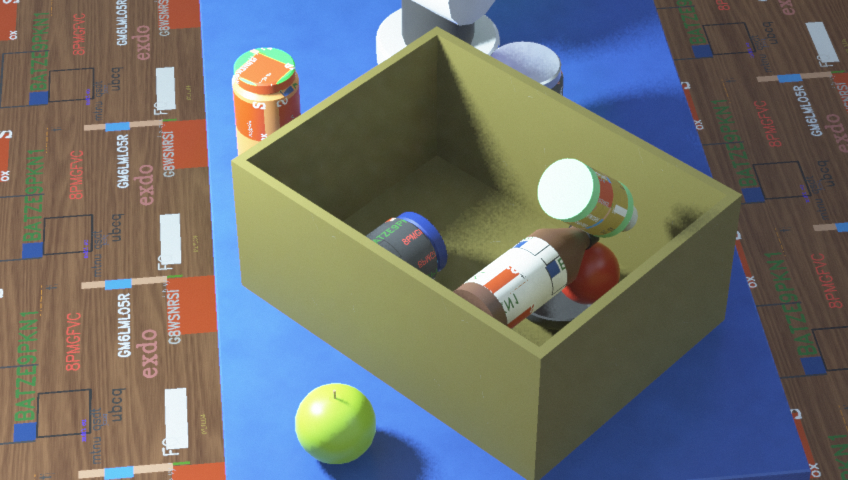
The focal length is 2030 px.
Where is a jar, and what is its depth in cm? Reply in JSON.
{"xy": [264, 94], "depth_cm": 214.4}
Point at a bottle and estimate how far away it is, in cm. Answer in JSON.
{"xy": [586, 199], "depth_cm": 190.1}
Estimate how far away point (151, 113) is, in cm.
336.3
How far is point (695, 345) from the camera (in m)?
2.048
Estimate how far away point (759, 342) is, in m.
2.051
